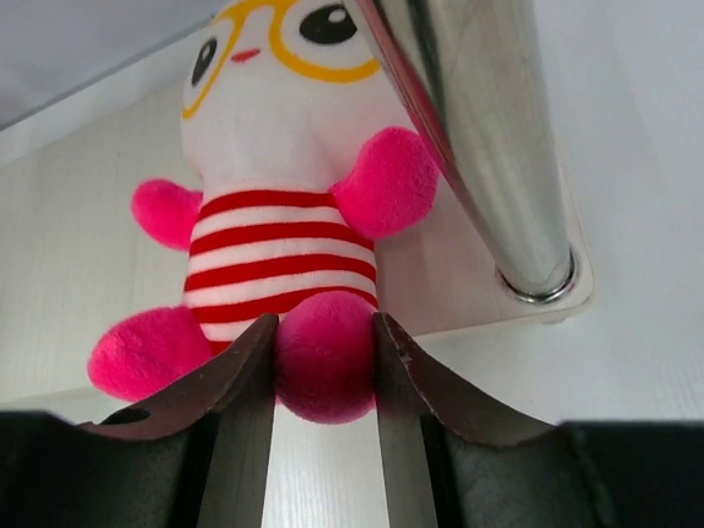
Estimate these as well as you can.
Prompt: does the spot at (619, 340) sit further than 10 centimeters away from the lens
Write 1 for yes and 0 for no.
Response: 1

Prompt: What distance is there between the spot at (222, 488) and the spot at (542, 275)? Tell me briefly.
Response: About 12.7 centimeters apart.

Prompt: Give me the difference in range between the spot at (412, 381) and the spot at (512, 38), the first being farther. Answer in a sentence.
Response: Depth difference is 2.8 centimeters.

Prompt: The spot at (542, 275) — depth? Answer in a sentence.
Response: That's 16.2 centimeters.

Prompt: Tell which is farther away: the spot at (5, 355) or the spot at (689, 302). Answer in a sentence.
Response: The spot at (5, 355) is more distant.

